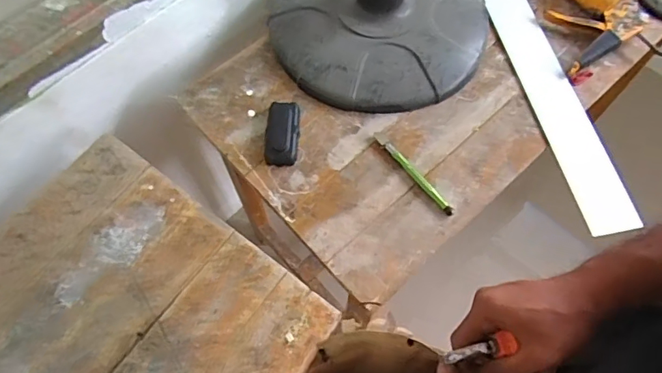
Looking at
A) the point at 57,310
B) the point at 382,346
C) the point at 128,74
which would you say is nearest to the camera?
the point at 382,346

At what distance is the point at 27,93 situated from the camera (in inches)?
28.26

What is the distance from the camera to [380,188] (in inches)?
30.06

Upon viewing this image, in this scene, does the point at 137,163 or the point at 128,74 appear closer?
the point at 137,163

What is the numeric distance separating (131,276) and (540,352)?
532 mm

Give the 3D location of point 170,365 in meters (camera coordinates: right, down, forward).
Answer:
(-0.208, 0.231, 0.639)

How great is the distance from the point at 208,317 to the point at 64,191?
0.977ft

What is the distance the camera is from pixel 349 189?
76.1 cm

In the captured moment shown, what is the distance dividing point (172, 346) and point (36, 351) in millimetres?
176

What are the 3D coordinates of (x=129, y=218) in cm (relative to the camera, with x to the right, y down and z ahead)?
(-29.6, 4.7, 72.6)

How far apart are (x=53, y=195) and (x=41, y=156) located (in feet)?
0.405

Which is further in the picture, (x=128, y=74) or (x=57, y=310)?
(x=128, y=74)

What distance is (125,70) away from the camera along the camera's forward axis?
842mm

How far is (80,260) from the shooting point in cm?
69.7

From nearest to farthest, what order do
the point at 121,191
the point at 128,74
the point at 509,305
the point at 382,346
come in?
the point at 509,305 → the point at 382,346 → the point at 121,191 → the point at 128,74

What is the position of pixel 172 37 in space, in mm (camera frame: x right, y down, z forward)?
(-279, -262, 869)

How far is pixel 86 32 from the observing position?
72.5 cm

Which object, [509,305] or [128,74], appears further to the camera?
[128,74]

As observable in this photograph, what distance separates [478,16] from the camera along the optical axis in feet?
2.984

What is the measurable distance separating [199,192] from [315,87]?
67.6 centimetres

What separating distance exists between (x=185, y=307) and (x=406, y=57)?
52.6 centimetres

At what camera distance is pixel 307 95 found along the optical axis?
2.749 ft

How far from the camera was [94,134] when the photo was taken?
0.882 metres
